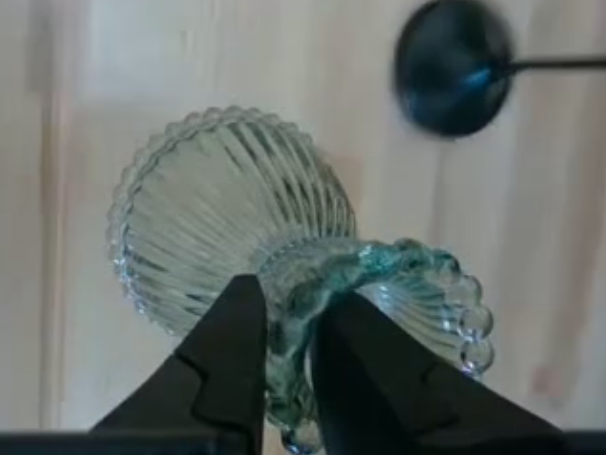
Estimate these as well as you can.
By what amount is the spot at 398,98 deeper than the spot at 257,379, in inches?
It's 9.1 inches farther away.
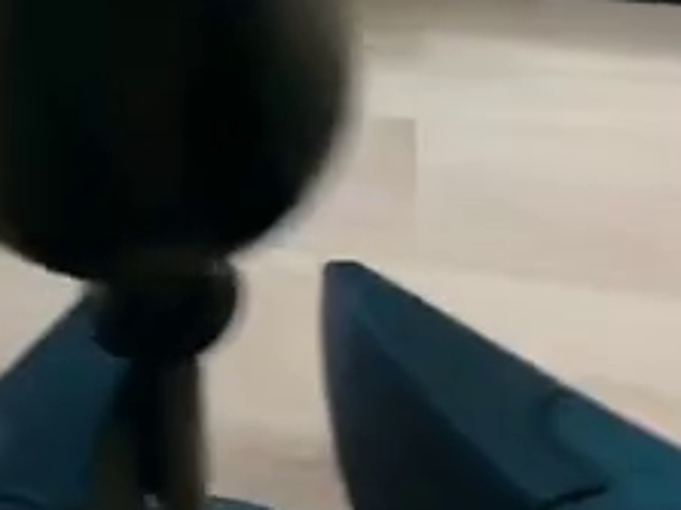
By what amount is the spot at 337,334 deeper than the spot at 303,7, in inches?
It's 1.5 inches farther away.
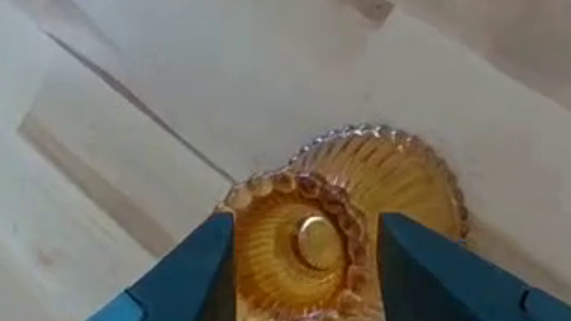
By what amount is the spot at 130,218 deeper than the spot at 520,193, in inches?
It's 1.8 inches farther away.
